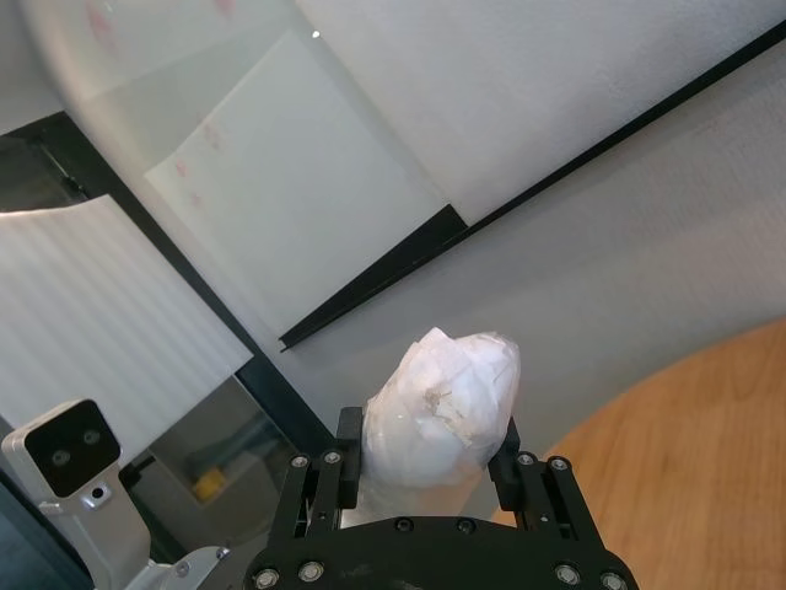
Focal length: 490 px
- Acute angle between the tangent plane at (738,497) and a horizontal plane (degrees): 0
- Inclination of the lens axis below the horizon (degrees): 5
